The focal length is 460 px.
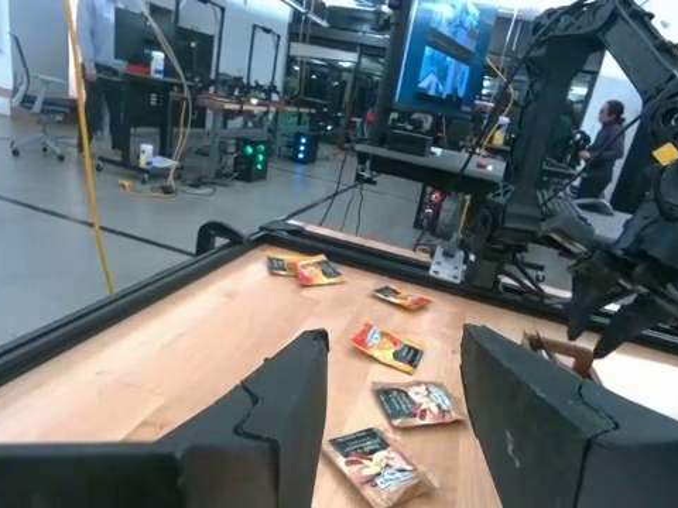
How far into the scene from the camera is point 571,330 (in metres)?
0.425

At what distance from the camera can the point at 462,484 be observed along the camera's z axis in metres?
0.337

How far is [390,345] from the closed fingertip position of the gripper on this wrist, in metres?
0.417

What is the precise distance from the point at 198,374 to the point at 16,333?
1.819 m

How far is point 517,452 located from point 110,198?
159.90 inches

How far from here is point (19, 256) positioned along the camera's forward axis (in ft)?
8.051

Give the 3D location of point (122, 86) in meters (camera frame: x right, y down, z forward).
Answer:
(-1.943, -1.501, 4.130)

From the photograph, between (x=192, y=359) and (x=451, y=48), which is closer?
(x=192, y=359)

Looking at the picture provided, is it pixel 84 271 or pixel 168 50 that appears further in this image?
pixel 168 50

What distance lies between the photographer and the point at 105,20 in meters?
3.709

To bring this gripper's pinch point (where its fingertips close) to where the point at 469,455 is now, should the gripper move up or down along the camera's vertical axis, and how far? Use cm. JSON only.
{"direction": "down", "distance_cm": 14.5}

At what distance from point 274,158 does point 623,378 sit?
5494mm

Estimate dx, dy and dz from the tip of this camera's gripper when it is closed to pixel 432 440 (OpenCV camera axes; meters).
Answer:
(0.066, 0.136, 0.269)

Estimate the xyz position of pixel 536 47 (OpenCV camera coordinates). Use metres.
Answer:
(0.263, -0.276, 0.602)

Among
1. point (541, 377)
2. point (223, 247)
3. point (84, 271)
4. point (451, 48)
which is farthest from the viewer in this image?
point (84, 271)

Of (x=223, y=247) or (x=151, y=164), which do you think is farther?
(x=151, y=164)

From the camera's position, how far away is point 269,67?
4.934m

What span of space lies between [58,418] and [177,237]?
291.1 centimetres

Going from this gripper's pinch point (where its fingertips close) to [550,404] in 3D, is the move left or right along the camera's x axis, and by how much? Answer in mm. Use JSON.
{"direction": "right", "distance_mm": 18}

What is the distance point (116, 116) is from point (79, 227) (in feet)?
5.772

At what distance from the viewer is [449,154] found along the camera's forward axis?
1.388 metres

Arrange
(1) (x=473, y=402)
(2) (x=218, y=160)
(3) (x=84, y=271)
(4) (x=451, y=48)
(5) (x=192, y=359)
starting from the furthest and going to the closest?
(2) (x=218, y=160), (3) (x=84, y=271), (4) (x=451, y=48), (5) (x=192, y=359), (1) (x=473, y=402)

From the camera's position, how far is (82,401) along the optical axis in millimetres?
351

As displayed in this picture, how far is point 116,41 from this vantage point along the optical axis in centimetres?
379.6

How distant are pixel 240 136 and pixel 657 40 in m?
4.888

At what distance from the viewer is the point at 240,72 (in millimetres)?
4845

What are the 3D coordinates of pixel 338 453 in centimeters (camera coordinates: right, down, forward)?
(0.0, 14.9, 33.8)
